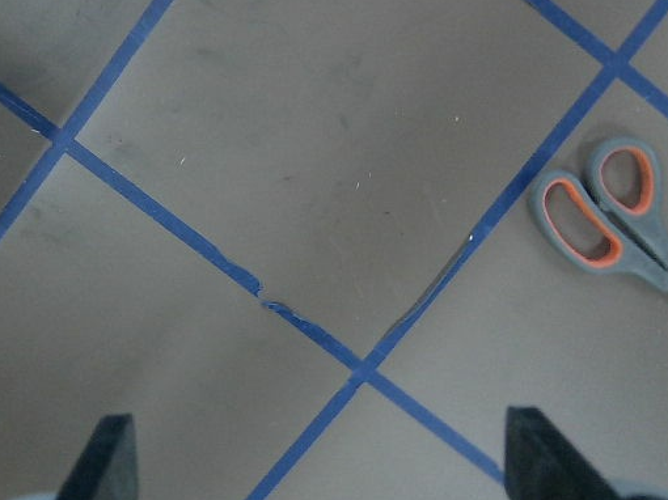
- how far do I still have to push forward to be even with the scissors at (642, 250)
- 8.1 inches
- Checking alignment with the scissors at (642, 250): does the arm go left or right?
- right
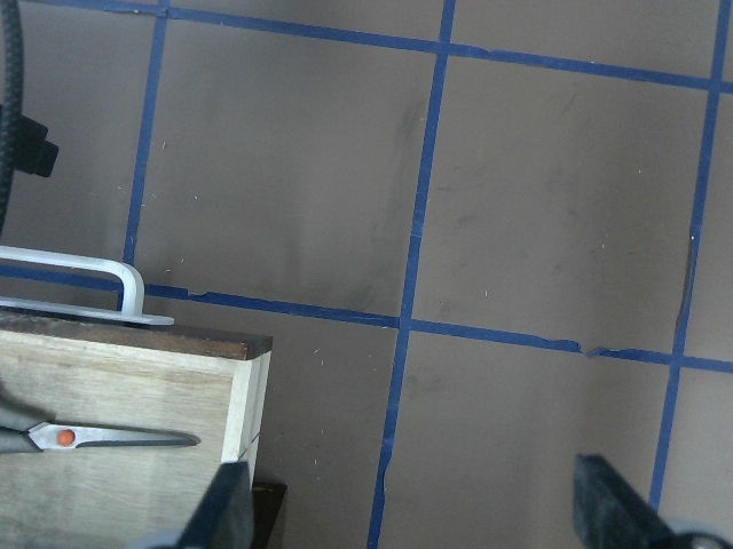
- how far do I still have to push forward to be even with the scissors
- 6.4 inches
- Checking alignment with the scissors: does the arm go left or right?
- left
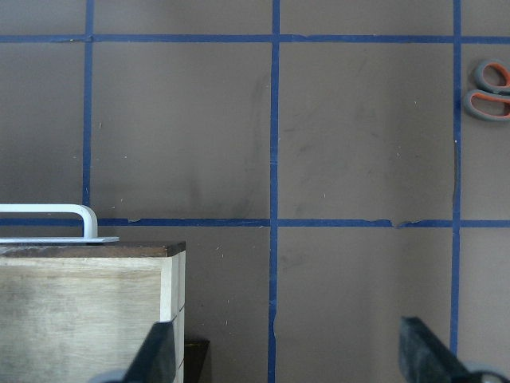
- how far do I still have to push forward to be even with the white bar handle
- 6.5 inches
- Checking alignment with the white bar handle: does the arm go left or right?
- left
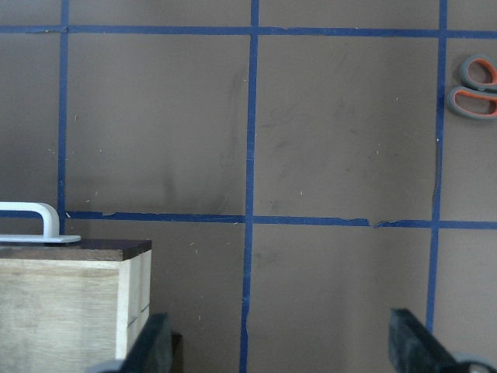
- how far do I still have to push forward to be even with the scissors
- 11.9 inches
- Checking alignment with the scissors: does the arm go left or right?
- right
